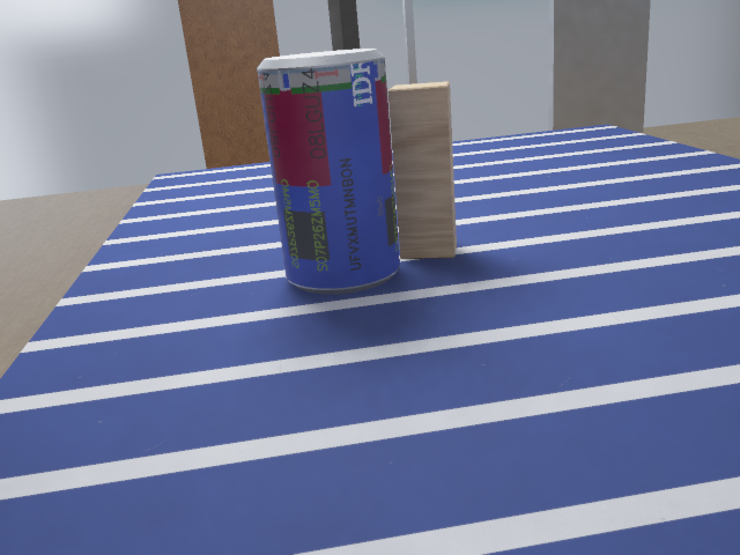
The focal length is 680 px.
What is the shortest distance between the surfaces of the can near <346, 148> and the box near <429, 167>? about 0.6 centimetres
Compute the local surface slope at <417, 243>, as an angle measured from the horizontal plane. about 90°
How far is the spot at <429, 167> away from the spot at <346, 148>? about 6.8 centimetres
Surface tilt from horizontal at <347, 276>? about 90°
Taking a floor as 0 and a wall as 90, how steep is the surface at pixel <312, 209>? about 90°
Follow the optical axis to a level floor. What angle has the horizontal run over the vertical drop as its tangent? about 70°
